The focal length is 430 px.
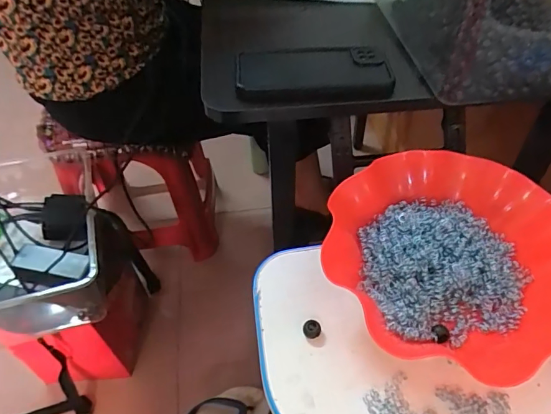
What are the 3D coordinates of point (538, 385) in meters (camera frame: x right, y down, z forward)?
(0.216, 0.147, 0.339)

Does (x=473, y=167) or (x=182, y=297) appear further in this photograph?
(x=182, y=297)

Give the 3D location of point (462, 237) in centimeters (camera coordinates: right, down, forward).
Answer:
(18.0, 2.9, 40.3)

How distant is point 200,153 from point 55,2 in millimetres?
657

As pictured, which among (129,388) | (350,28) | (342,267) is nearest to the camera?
(342,267)

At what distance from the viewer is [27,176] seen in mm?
955

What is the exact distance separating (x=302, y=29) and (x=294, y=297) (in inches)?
15.24

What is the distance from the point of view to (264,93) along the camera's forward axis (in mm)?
432

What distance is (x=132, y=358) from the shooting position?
3.443ft

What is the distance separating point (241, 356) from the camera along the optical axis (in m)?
1.06

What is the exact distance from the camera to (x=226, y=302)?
1.19 metres

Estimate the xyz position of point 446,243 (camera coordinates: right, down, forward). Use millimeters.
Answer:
(163, 35, 397)

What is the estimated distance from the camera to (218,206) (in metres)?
1.37

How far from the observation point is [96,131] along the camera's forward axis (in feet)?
3.23

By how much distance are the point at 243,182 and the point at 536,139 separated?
1049mm

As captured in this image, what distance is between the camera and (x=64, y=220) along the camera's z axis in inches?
32.25

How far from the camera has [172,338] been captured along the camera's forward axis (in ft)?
3.68

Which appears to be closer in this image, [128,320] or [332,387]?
[332,387]

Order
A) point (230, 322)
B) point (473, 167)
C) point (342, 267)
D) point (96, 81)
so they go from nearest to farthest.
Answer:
point (342, 267)
point (473, 167)
point (96, 81)
point (230, 322)

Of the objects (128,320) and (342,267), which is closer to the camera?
(342,267)

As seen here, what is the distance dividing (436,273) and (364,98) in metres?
0.19

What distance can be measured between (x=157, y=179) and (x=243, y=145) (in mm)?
316

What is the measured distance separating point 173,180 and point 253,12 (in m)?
0.54
